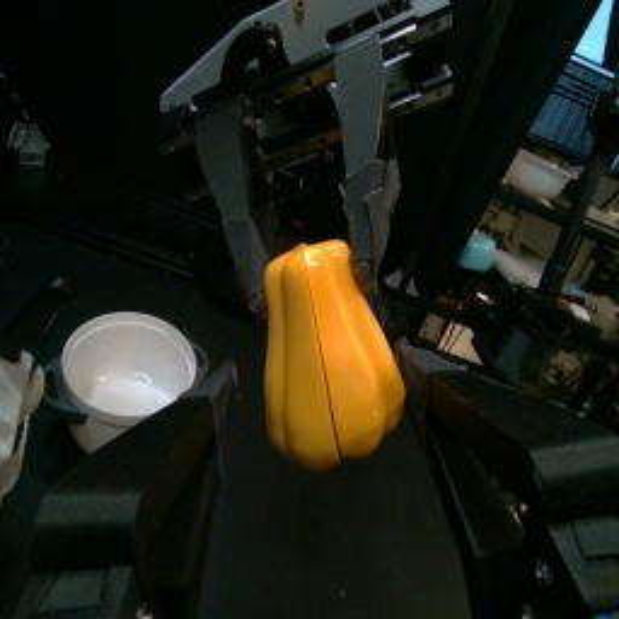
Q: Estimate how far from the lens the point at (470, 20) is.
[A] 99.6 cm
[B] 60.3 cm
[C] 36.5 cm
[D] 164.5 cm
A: B
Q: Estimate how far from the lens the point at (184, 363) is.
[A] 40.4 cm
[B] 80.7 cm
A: A
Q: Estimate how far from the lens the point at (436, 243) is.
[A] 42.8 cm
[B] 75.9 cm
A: B
